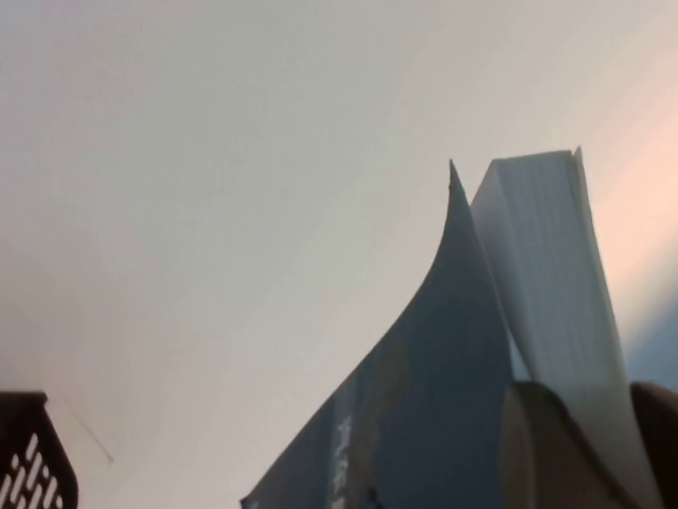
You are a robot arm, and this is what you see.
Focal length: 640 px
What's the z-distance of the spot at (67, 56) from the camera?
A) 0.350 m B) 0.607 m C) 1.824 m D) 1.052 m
A)
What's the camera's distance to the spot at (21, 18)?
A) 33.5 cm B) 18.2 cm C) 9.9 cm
A)
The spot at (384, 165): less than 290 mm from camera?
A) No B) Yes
A)
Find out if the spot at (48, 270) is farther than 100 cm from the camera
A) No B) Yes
A)
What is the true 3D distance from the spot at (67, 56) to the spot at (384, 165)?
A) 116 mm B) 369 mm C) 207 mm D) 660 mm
C)
